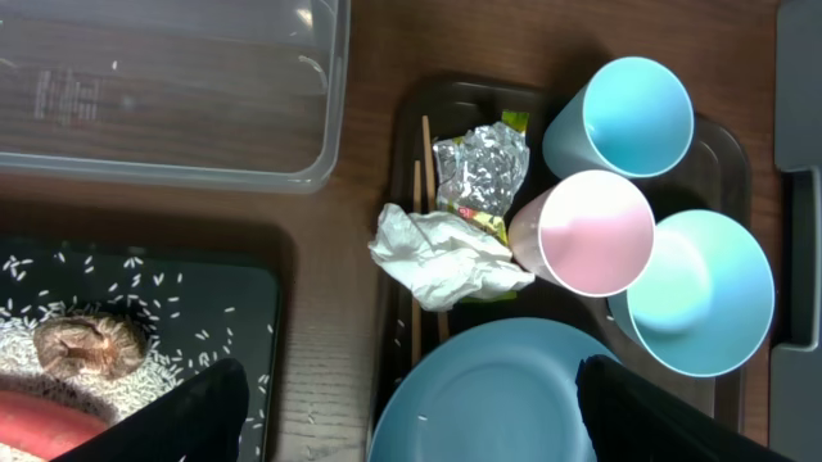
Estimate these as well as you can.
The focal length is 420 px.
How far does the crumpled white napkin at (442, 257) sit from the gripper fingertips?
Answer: approximately 19.6 centimetres
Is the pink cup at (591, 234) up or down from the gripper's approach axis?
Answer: down
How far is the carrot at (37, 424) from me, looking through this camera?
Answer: approximately 25.5 centimetres
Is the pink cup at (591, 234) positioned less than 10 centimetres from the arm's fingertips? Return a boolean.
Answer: false
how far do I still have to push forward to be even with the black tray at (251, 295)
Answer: approximately 18.0 centimetres
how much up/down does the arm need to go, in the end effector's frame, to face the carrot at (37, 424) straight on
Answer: 14.7 centimetres down
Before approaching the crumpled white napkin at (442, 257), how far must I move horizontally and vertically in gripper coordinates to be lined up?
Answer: 2.0 centimetres right / 7.1 centimetres down
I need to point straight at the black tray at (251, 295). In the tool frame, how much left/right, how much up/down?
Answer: 11.9 centimetres left / 10.3 centimetres down
